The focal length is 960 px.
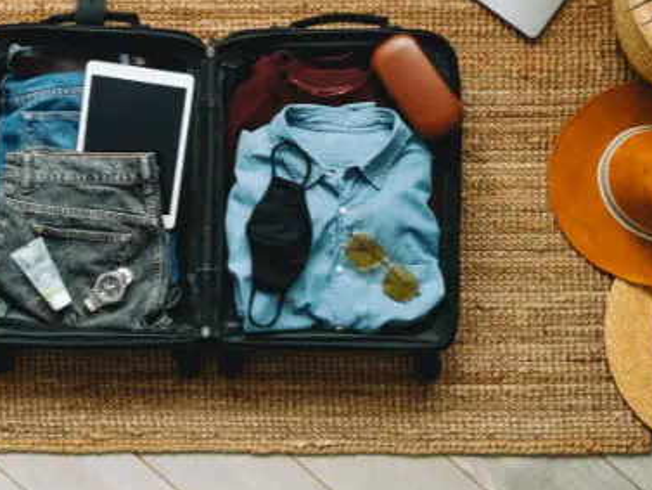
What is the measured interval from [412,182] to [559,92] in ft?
0.98

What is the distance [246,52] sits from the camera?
125 cm

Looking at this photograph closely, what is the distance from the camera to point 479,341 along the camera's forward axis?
1.38m

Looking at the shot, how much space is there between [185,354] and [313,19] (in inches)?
18.7

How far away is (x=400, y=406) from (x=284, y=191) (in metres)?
0.37

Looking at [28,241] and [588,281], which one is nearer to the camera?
[28,241]

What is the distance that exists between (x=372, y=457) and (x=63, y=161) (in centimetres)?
59

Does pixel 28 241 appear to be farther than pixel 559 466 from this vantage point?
No

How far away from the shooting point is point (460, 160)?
1.27 meters

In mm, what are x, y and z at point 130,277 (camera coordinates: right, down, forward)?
(-243, 41, 1181)

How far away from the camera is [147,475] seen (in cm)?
133

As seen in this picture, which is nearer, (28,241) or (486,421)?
(28,241)

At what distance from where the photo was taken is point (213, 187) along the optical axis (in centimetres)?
122

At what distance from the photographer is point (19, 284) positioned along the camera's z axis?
1162mm

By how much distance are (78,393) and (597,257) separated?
74 centimetres

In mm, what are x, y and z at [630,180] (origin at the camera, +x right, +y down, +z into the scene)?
(390, -84, 1296)

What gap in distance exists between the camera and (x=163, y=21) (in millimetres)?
1318

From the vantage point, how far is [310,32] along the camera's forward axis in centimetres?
124

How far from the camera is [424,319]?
1.26m

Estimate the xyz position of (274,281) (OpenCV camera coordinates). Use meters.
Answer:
(-0.06, 0.04, 1.19)

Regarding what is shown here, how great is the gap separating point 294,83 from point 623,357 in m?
0.59
